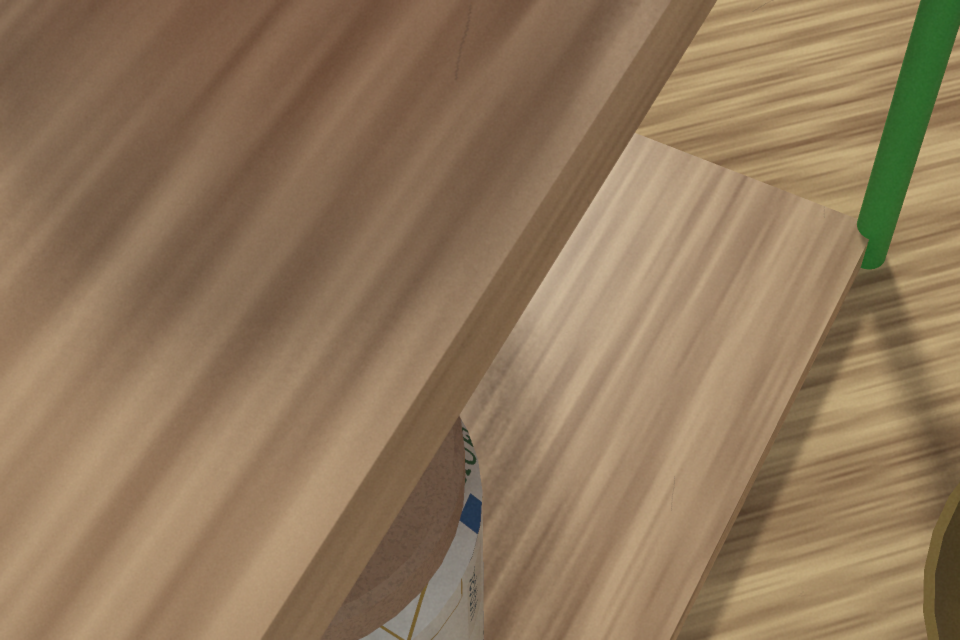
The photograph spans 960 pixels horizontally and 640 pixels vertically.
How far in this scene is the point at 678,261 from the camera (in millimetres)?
548

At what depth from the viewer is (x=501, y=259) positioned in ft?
0.572

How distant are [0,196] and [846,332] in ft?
1.337

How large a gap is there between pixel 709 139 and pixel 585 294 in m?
0.091

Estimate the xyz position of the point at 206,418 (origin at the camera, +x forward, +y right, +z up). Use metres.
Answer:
(0.164, -0.026, -0.009)

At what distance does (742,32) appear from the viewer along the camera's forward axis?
625mm

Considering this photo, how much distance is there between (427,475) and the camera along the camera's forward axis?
1.108 ft

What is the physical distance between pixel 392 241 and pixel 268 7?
0.037 meters

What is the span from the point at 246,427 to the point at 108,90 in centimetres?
4.7

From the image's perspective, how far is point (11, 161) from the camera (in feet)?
0.597

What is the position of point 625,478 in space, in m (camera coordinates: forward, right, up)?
(0.503, 0.043, -0.047)

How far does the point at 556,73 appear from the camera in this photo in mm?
189

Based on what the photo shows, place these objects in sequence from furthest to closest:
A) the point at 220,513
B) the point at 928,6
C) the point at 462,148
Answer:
the point at 928,6
the point at 462,148
the point at 220,513

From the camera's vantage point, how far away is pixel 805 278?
543 mm

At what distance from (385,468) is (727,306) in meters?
0.383

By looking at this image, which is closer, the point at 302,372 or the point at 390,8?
the point at 302,372

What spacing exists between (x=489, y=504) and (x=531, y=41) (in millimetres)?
319

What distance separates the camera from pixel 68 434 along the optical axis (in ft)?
0.535

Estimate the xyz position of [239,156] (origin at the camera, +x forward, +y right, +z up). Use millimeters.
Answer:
(182, -26, 17)

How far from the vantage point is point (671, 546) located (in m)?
0.490

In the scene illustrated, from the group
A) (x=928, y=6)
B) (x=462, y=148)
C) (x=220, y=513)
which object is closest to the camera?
(x=220, y=513)

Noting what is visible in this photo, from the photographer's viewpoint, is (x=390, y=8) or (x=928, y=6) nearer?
(x=390, y=8)

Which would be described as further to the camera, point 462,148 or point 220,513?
point 462,148
